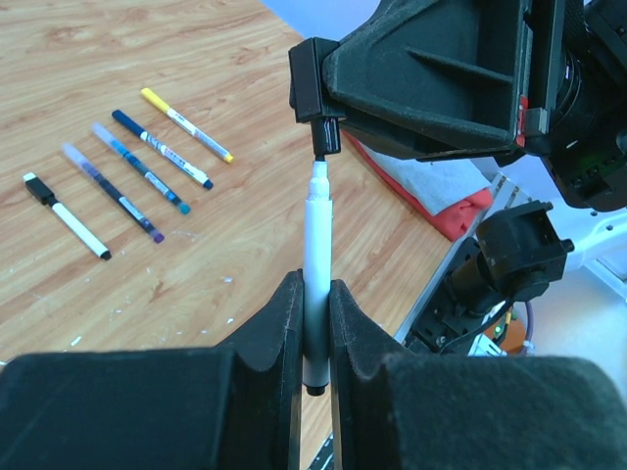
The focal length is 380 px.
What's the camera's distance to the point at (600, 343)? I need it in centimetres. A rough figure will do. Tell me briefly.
The point at (600, 343) is at a depth of 55 centimetres.

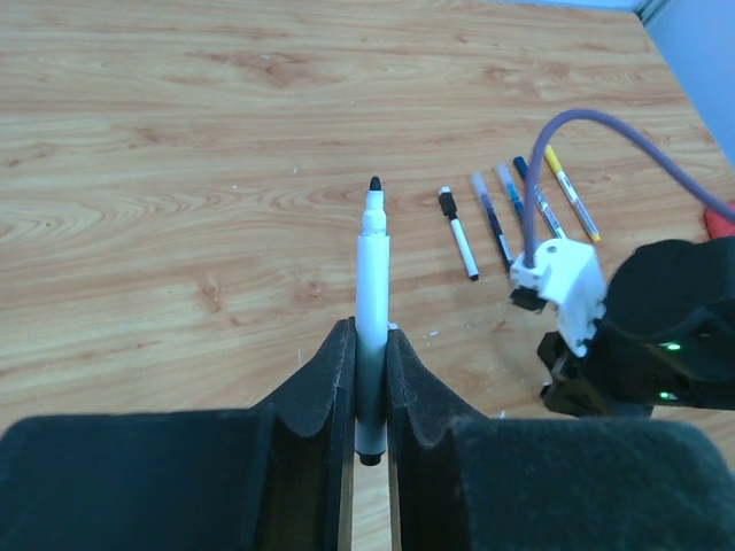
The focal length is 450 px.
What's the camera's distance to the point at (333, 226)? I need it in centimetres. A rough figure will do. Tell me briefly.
The point at (333, 226) is at a depth of 45 centimetres.

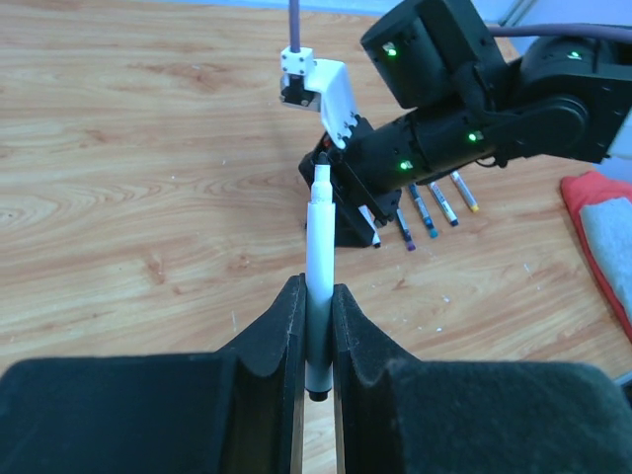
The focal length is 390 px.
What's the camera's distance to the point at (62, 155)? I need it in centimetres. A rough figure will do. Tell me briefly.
The point at (62, 155) is at a depth of 42 centimetres.

